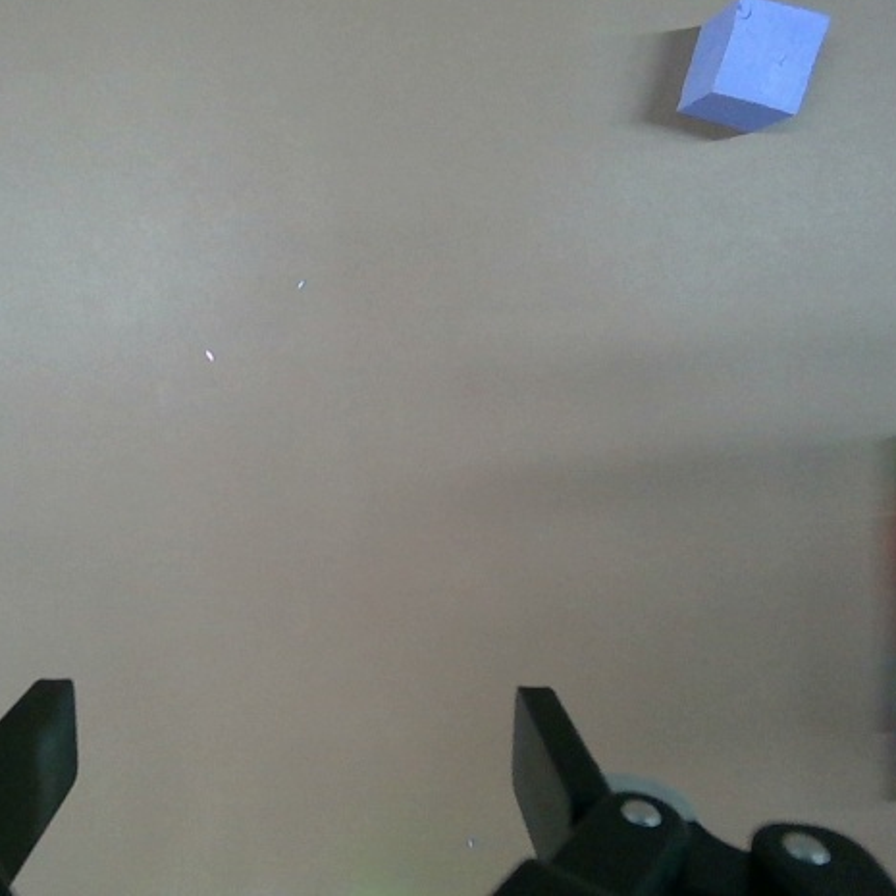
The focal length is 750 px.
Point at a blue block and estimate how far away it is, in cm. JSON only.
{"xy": [754, 56], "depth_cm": 48.6}
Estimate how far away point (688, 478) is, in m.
0.60
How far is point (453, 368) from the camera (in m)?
0.58
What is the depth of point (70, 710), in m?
0.16
